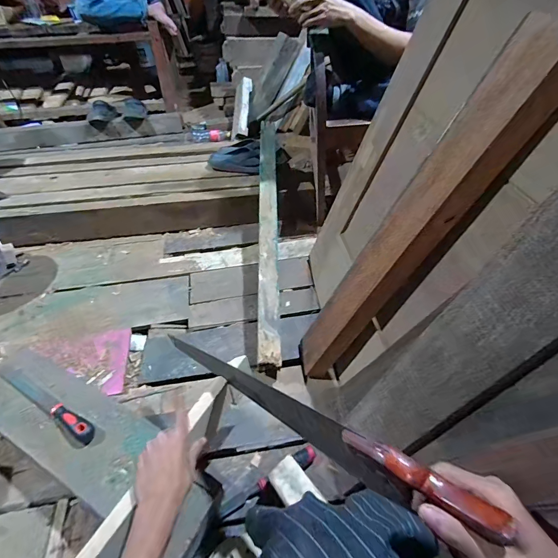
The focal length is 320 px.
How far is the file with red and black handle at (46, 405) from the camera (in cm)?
64.4
